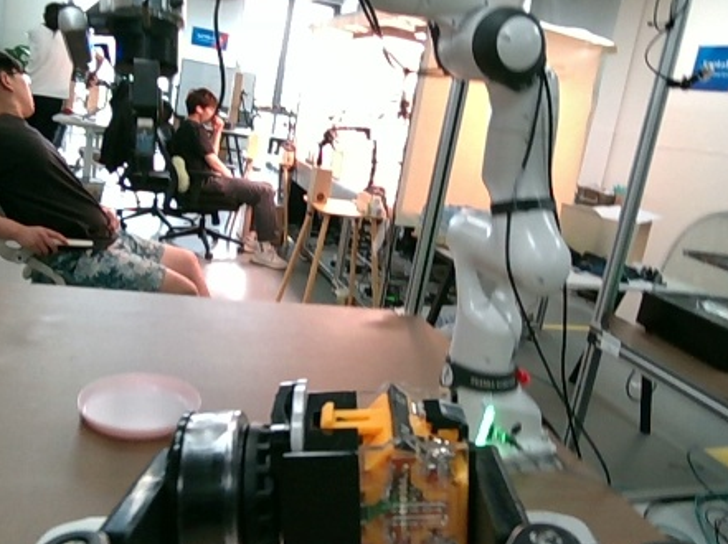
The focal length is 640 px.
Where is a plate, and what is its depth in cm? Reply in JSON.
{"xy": [137, 406], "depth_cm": 99.6}
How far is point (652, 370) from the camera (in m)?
1.763
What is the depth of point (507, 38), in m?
0.878
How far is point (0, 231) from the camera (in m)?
2.188
